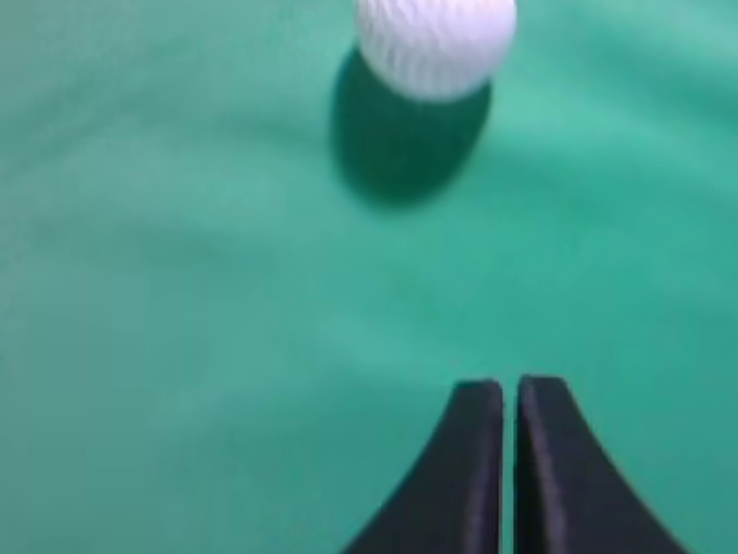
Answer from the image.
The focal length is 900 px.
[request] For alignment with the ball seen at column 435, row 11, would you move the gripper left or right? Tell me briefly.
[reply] The ball seen at column 435, row 11 is positioned to the gripper's left.
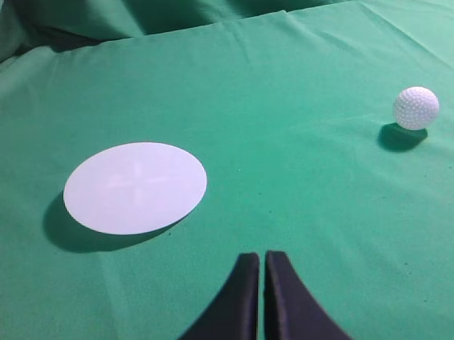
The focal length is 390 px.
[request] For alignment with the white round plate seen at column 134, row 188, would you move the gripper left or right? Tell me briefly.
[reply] The white round plate seen at column 134, row 188 is positioned to the gripper's left.
